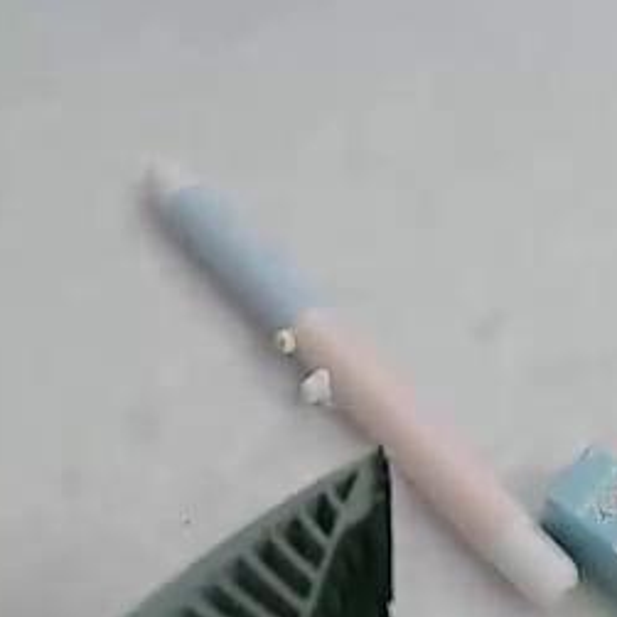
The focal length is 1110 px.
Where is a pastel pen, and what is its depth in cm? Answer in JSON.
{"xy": [254, 279], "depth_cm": 24.1}
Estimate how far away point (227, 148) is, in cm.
27.0
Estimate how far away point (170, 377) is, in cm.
23.0
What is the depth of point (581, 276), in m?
0.244
